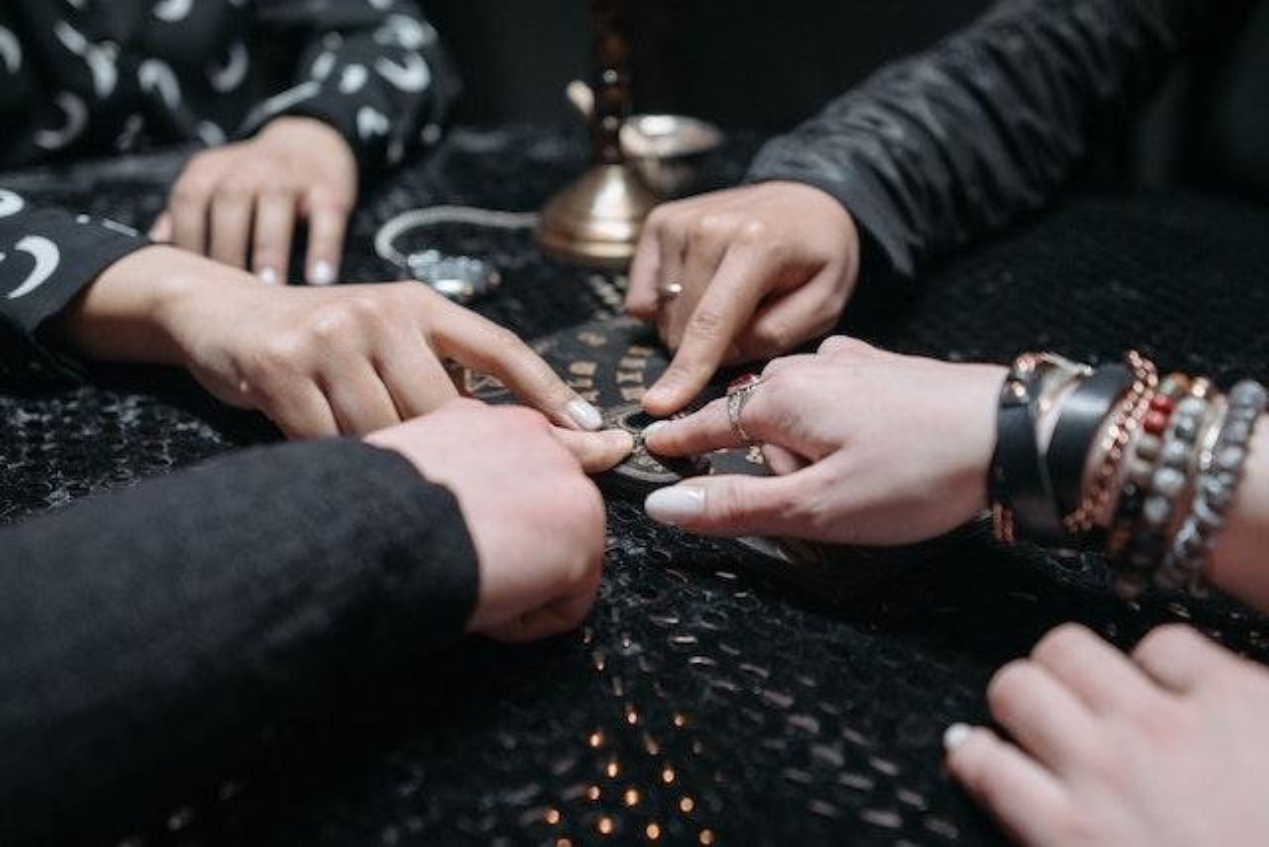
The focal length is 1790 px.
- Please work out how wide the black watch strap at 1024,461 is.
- 1.6 cm
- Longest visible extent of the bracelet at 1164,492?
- Somewhere around 7.0 cm.
